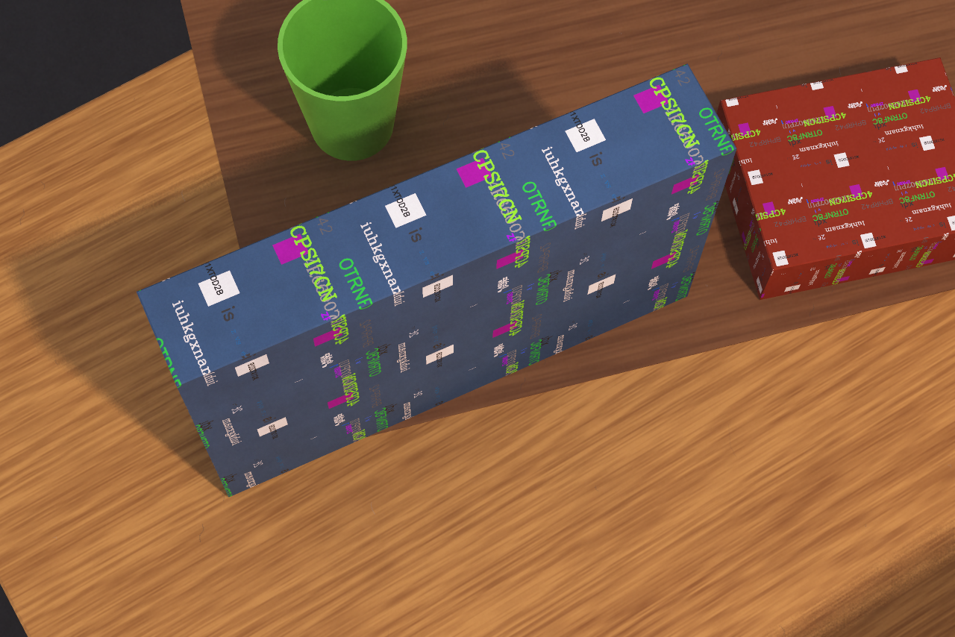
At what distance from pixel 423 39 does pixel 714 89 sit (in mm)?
194

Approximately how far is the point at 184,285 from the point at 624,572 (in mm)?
326

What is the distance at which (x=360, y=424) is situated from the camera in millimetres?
1016

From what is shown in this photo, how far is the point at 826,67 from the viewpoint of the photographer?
113.9 cm

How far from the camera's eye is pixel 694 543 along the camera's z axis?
102.3cm

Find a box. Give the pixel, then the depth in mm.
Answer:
(844,177), 1056 mm

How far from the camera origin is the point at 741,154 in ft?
3.48

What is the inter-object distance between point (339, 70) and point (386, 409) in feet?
0.77

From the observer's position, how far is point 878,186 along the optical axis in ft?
3.46

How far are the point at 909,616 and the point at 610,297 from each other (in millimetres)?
255

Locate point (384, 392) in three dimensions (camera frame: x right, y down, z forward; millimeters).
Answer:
(-53, 42, 985)

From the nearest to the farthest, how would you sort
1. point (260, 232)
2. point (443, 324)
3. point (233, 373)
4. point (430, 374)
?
1. point (233, 373)
2. point (443, 324)
3. point (430, 374)
4. point (260, 232)

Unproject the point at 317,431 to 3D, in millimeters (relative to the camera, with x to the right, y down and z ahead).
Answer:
(-92, 65, 993)

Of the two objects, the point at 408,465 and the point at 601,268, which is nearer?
the point at 601,268

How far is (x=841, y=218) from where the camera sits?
1.04 metres

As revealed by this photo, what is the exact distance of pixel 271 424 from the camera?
3.111ft

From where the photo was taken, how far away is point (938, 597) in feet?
3.32

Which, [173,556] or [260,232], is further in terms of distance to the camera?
[260,232]
